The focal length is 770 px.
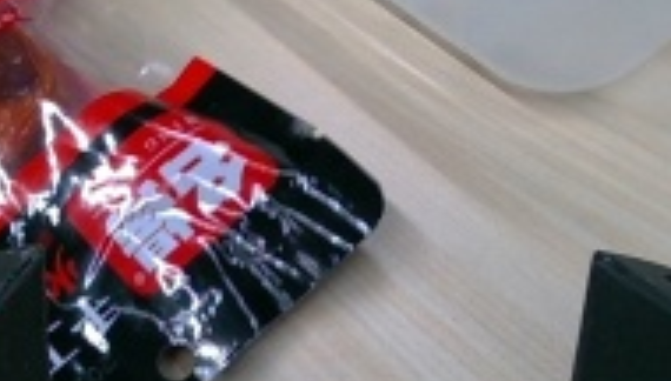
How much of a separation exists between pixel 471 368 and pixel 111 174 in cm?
8.9

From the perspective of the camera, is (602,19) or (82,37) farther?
(82,37)

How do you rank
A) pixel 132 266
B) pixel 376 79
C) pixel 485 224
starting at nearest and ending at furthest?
pixel 132 266 < pixel 485 224 < pixel 376 79

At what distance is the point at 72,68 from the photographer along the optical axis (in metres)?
0.203

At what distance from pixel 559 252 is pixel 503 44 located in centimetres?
5.1

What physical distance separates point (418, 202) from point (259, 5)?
0.284ft

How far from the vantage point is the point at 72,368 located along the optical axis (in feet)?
0.512

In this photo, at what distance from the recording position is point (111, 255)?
0.164 meters

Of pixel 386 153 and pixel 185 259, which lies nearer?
pixel 185 259

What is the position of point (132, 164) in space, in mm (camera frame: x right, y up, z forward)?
(-47, 6, 173)

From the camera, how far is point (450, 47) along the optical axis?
21.8 centimetres

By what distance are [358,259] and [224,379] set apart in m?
0.042

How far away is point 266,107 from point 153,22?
0.067m

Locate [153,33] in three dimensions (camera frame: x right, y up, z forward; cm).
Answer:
(-5.6, 4.8, 23.1)

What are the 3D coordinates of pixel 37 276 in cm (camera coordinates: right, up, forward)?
(-3.6, -1.0, 8.9)

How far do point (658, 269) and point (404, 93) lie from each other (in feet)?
0.400

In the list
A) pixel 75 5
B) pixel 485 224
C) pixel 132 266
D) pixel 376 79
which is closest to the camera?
pixel 132 266

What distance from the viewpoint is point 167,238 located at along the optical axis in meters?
0.165

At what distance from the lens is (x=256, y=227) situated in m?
0.169

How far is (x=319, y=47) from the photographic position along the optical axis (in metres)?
0.222

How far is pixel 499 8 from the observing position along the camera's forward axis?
184 mm

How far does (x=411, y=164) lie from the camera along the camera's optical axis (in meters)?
0.195

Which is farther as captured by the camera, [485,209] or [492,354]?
[485,209]
